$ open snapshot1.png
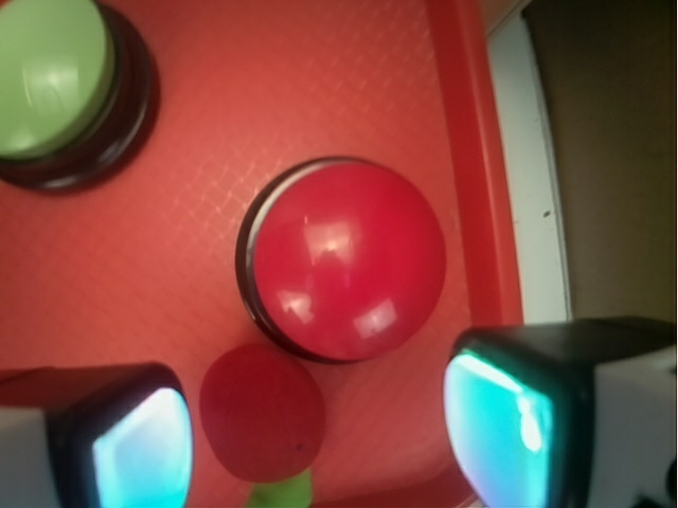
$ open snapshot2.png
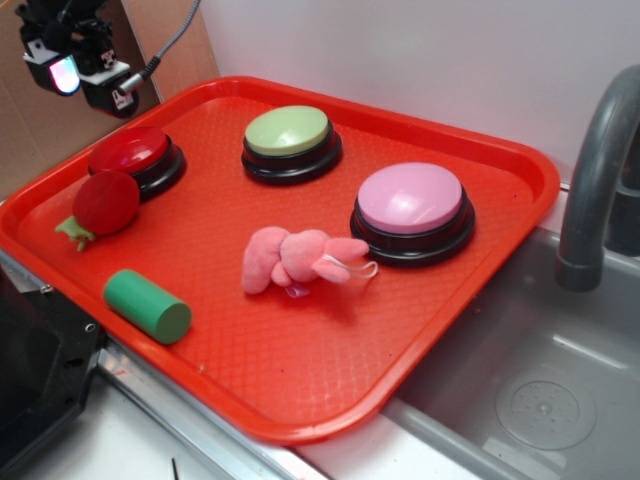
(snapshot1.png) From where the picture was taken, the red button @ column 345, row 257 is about 12 cm away.
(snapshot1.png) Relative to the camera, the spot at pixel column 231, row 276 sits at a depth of 15 cm.
